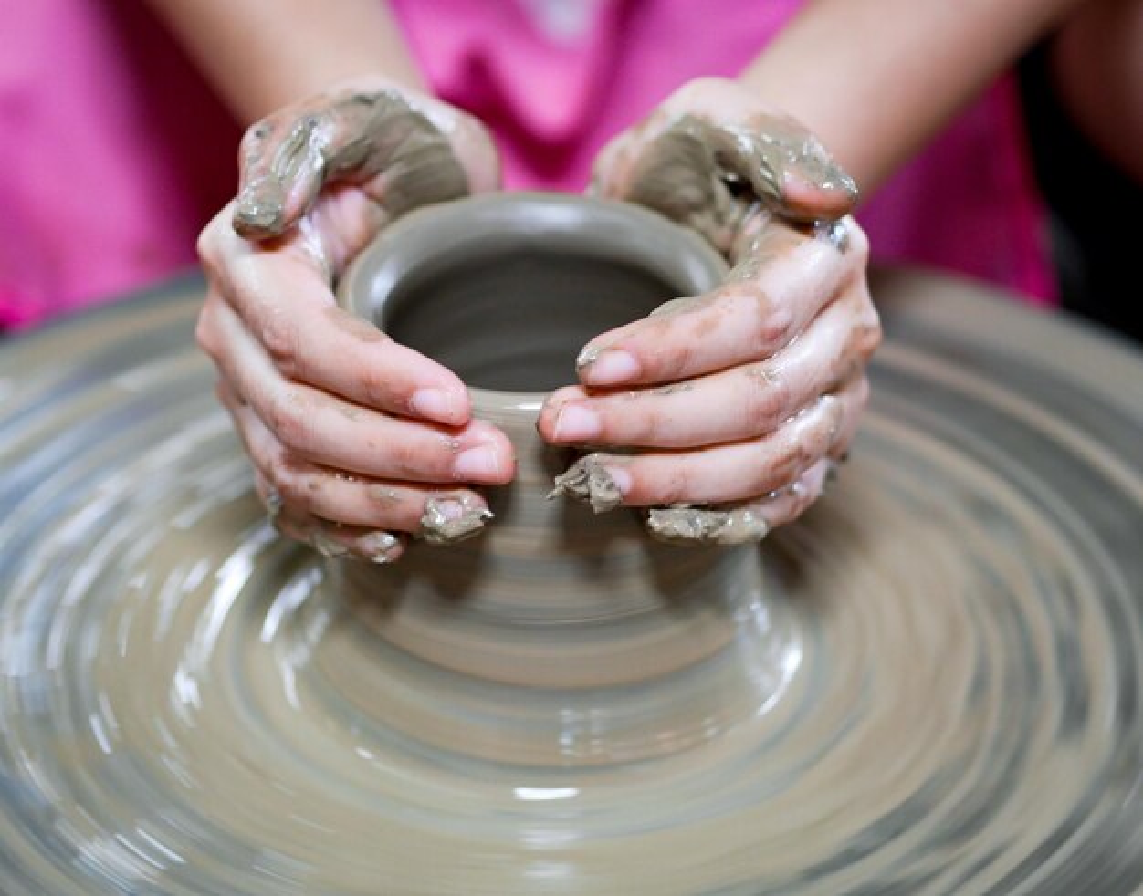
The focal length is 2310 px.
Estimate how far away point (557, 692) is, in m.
0.565
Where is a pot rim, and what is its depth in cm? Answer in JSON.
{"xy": [534, 230], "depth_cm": 59.9}
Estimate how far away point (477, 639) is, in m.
0.561
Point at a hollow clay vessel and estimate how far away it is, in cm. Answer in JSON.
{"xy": [534, 539], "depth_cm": 54.5}
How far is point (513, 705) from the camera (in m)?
0.566
